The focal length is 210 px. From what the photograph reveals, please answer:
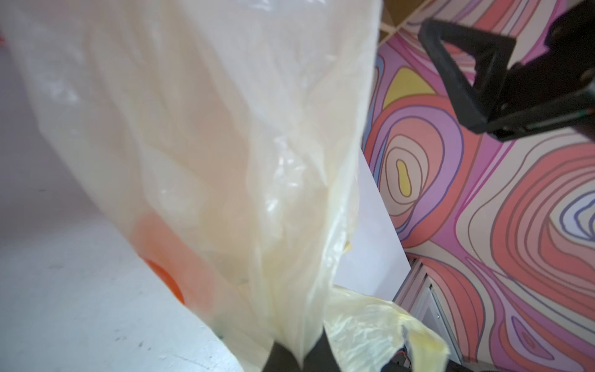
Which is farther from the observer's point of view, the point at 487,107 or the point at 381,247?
the point at 381,247

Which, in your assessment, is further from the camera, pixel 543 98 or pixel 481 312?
pixel 481 312

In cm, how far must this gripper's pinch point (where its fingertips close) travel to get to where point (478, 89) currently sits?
19.1

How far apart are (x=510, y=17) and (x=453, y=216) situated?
360 millimetres

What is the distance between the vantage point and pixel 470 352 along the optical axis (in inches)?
21.41

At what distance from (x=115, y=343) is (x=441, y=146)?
0.602m

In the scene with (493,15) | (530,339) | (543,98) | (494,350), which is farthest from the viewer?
(494,350)

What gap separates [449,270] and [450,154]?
0.277 m

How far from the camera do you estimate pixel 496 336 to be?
1.605 feet

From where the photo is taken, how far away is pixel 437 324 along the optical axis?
0.528 meters

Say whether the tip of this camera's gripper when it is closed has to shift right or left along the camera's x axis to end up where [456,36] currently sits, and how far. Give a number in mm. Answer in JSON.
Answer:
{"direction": "right", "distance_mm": 116}

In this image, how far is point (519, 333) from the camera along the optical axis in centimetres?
45.6

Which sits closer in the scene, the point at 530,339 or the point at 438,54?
the point at 438,54

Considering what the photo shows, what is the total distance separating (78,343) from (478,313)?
0.724m

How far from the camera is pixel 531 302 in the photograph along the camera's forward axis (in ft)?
1.402

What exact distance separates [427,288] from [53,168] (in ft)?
2.389

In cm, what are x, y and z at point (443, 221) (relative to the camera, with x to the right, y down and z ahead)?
(34.9, 8.8, 50.3)

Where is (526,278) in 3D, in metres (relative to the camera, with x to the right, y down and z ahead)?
(0.461, 0.182, 0.421)

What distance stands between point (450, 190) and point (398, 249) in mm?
177

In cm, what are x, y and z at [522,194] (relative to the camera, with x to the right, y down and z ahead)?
(42.2, 2.1, 39.3)

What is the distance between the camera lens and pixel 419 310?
19.58 inches

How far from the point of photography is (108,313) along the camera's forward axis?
0.197 metres

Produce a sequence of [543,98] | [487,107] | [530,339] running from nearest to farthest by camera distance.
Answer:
[543,98], [487,107], [530,339]

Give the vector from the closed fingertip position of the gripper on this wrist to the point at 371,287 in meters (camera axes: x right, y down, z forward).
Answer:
(0.148, 0.149, 0.330)

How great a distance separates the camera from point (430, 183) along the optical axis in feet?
1.653

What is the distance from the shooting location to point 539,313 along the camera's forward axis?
0.423 m

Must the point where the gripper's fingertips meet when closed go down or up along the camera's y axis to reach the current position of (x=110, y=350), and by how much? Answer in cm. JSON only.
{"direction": "down", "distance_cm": 9.3}
